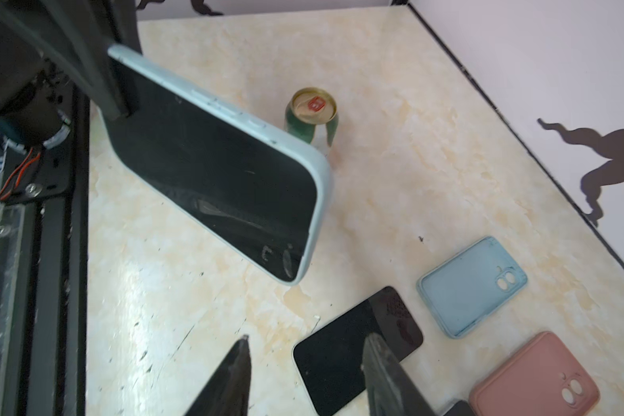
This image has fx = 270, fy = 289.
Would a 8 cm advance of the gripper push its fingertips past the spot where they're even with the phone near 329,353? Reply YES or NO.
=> NO.
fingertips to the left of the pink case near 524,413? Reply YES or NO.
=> YES.
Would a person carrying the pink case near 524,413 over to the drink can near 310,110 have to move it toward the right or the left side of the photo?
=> Left.
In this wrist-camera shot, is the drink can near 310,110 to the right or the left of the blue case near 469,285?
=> Left.
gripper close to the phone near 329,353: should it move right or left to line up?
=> Right.
